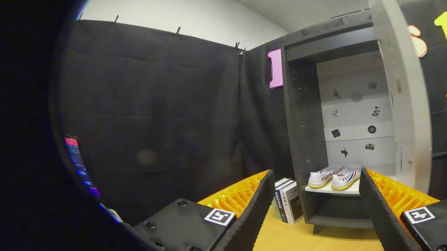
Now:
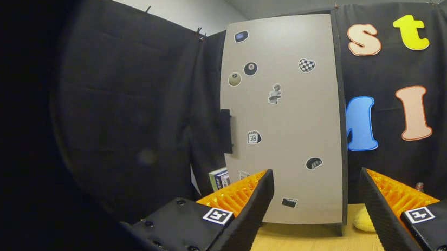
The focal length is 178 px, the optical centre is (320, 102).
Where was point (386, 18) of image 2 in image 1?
[426, 17]
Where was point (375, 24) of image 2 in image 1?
[417, 24]
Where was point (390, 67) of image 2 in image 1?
[439, 68]
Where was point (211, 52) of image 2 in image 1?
[254, 65]
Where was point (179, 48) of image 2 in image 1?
[219, 65]
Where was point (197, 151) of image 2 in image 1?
[250, 165]
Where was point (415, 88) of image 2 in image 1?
out of view
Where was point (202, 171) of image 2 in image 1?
hidden
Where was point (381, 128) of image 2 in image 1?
[436, 132]
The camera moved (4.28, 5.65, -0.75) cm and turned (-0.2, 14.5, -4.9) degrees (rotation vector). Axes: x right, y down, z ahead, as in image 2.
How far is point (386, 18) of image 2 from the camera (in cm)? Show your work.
Match in image 1: (426, 17)
Lens distortion: too large to triangulate
Depth by eye ≈ 87.2 cm
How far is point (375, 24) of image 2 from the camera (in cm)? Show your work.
Match in image 1: (417, 24)
Lens distortion: too large to triangulate
Depth by eye ≈ 88.4 cm
